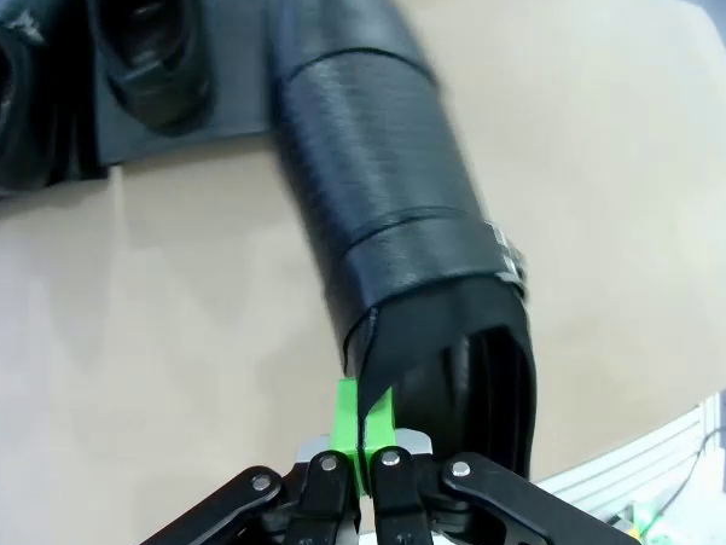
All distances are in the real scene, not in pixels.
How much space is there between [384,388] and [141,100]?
0.807ft

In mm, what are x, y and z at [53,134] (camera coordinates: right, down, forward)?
(-242, -110, 271)

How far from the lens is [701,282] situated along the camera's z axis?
1.422 feet

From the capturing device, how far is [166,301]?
1.188 feet

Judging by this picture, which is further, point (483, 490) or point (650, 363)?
point (650, 363)

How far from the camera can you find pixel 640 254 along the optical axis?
0.423 meters

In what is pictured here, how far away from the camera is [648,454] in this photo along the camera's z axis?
0.550m

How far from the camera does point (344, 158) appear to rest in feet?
0.444

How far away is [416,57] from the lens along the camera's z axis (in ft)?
0.493

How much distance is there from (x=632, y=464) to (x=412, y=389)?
620 mm

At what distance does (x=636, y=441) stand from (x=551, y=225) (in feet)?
1.343

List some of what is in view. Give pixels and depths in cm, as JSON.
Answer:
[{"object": "tall black shoe", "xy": [383, 228], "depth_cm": 12.8}, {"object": "stand", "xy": [170, 139], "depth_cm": 31.0}]

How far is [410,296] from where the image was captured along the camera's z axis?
0.396 ft

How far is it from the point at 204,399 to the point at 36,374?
0.183 metres

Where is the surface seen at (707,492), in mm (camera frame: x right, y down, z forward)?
(571, 358, 492)

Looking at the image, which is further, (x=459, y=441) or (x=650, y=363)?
(x=650, y=363)

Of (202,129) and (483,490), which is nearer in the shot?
(483,490)

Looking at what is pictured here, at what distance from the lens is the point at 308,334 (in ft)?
1.229
